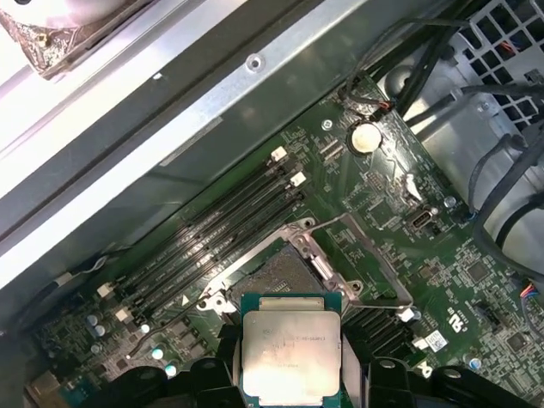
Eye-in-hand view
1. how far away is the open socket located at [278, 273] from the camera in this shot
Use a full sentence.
The open socket located at [278, 273] sits 23.8 cm from the camera.
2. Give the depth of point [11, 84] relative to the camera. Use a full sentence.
Point [11, 84] has a depth from the camera of 27.0 cm.
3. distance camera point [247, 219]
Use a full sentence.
Looking through the camera, point [247, 219] is about 23.9 cm away.
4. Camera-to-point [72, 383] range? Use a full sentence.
From the lens, point [72, 383] is about 24.3 cm away.
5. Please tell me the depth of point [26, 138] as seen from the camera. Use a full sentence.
Seen from the camera, point [26, 138] lies at a depth of 26.9 cm.
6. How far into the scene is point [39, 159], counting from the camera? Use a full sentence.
Point [39, 159] sits 27.0 cm from the camera.
